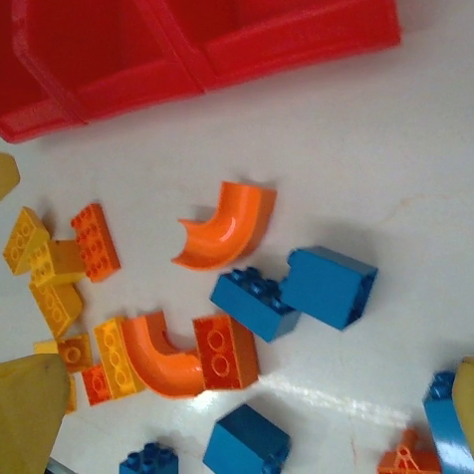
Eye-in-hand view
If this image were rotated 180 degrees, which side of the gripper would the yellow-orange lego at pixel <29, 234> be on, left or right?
Right.
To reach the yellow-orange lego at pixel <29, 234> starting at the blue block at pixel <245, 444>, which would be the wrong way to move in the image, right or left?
Right.
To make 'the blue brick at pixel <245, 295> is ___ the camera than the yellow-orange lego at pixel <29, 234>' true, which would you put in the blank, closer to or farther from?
Closer to.
